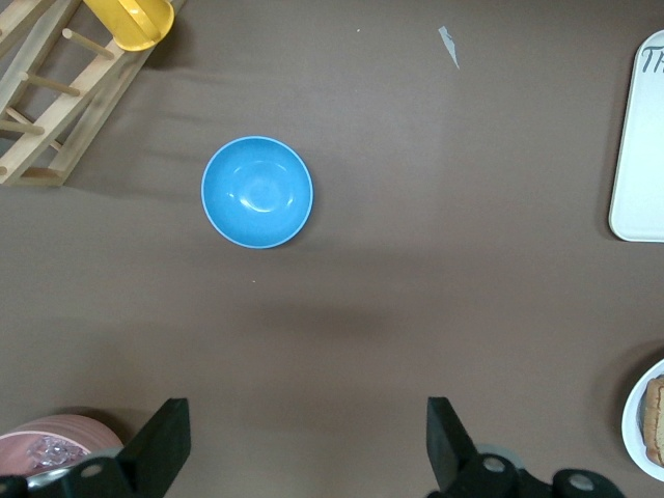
**Question:** Find the distance between the blue bowl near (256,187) and the camera.
Options: 520 millimeters | 344 millimeters
**Answer:** 520 millimeters

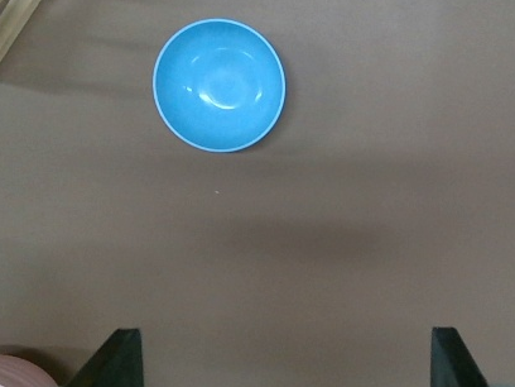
**Question:** Find the distance between the blue bowl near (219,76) and the camera.
Options: 354 millimeters | 236 millimeters | 797 millimeters | 531 millimeters
**Answer:** 531 millimeters

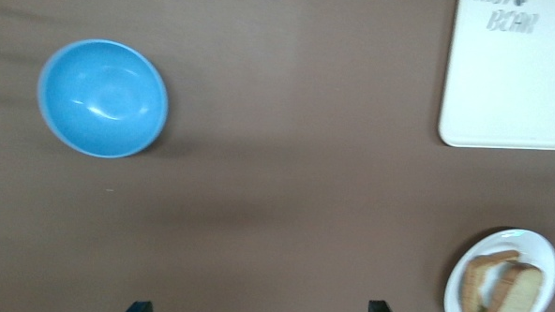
**Question:** Find the distance between the blue bowl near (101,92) and the camera.
Options: 886 millimeters | 446 millimeters
**Answer:** 446 millimeters

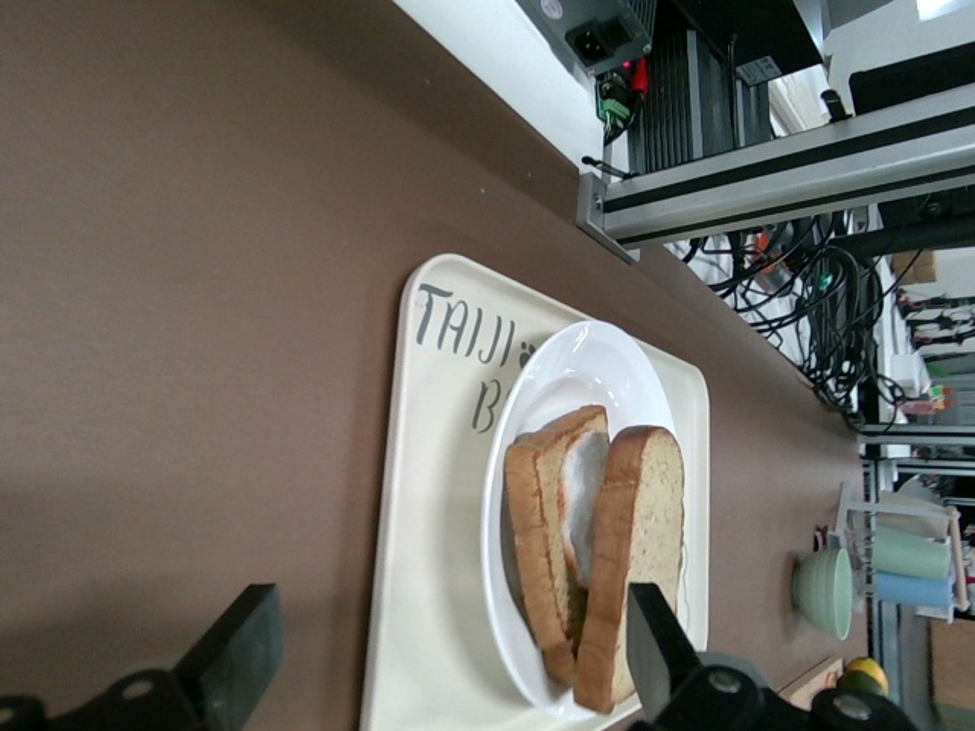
**Question:** Find the distance between the tray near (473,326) and the camera.
Options: 645 millimeters | 1327 millimeters | 314 millimeters
**Answer:** 314 millimeters

